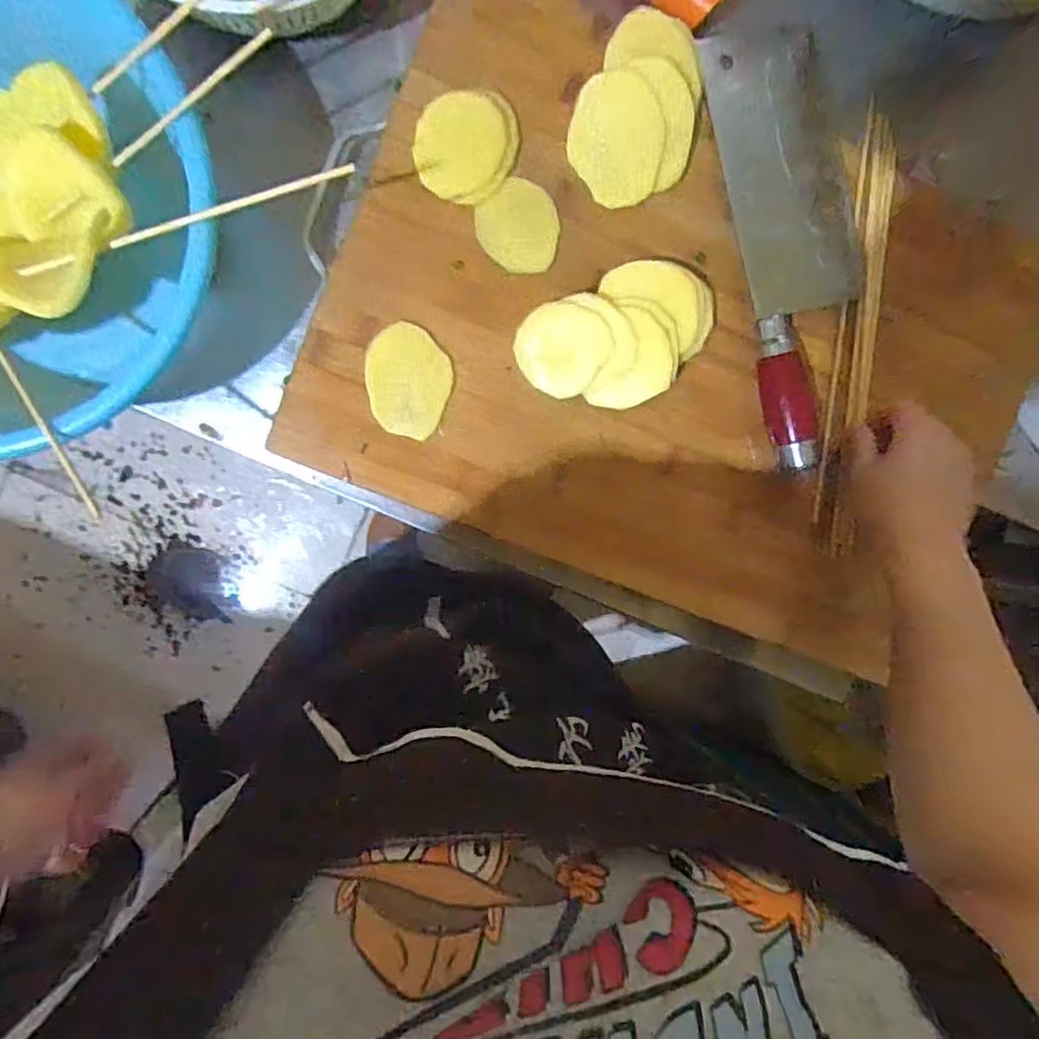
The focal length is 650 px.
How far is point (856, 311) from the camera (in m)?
0.476
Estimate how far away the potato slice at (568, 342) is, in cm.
44.1
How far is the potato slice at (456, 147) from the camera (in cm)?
42.8
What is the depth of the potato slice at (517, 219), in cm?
43.8
